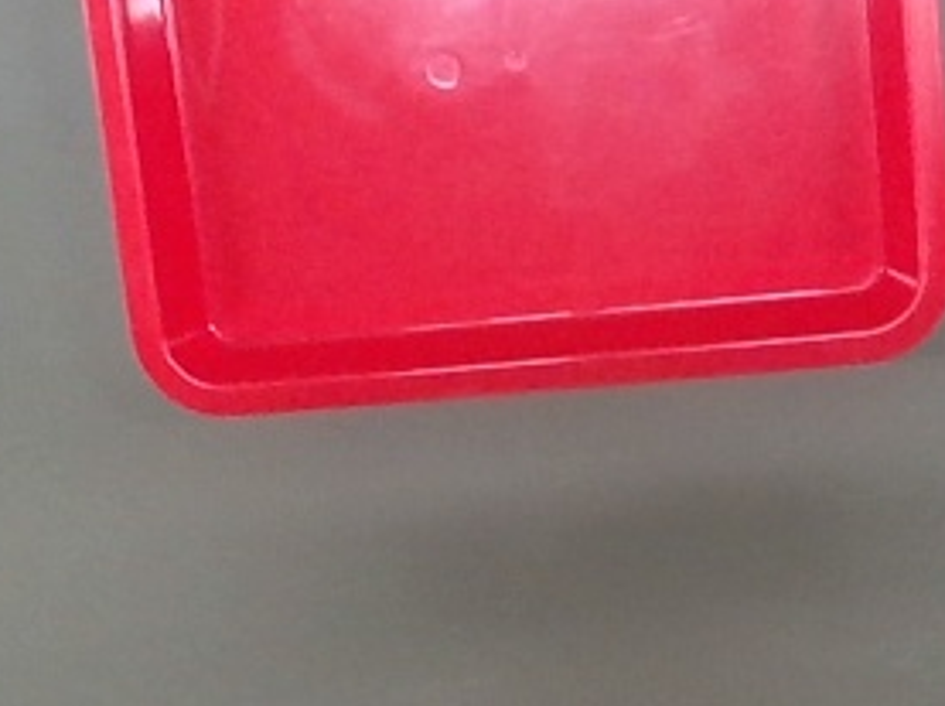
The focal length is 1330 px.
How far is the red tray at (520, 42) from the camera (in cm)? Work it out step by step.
Actual span ≈ 33.1 cm
Edges: (97, 91), (939, 7)
Span in the image = √((939 − 97)² + (91 − 7)²) = 846 px
Depth = focal length × actual span / span in the image = 1330 × 33.1 / 846 = 52.0 cm
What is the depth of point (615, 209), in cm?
54.7
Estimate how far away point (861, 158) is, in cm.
53.8
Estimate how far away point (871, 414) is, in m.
0.552
